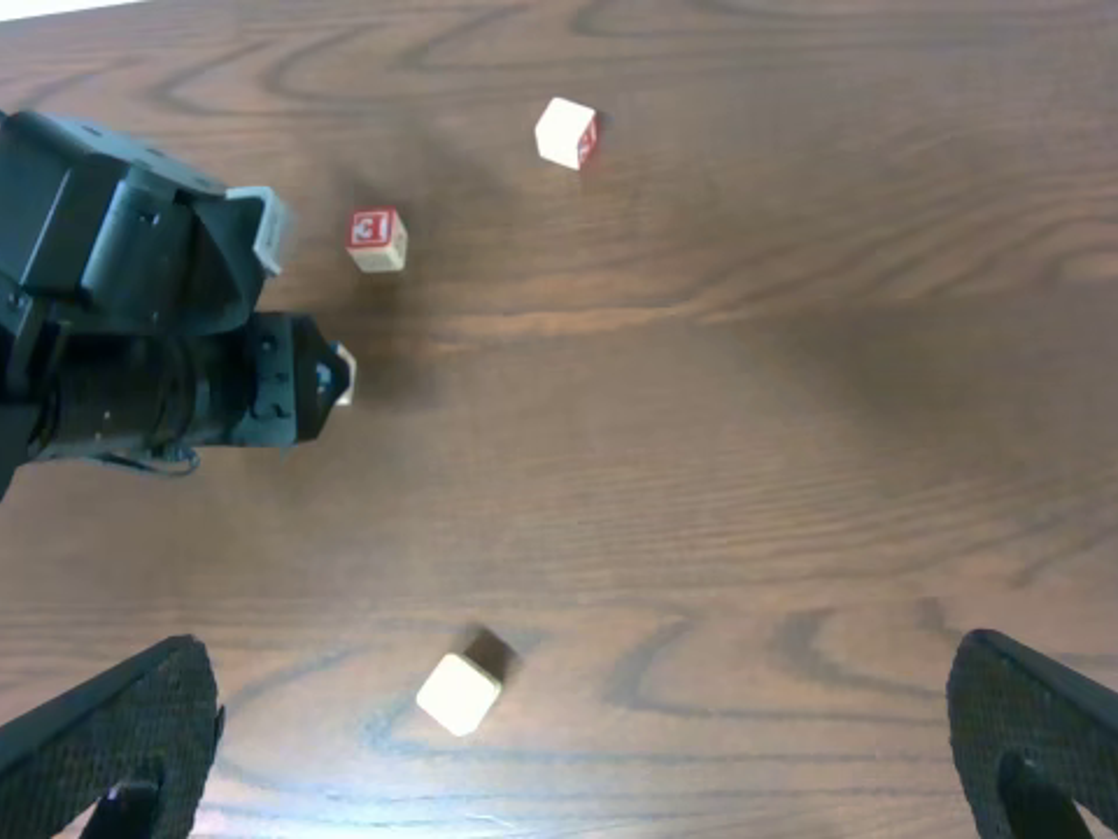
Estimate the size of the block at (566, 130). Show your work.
Physical size ≈ 4.0 cm
Edge pixels: (556, 163), (576, 103)
Size in pixels = √((576 - 556)² + (163 - 103)²) = 63 px
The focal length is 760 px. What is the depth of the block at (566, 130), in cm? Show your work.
Depth = focal length · physical size / size in pixels = 760 · 4.0 / 63 = 48.3 cm
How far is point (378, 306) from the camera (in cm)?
50.1
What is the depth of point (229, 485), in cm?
47.0
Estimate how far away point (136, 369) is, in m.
0.300
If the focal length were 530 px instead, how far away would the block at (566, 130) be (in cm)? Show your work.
Depth = focal length · physical size / size in pixels = 530 · 4.0 / 63 = 33.7 cm
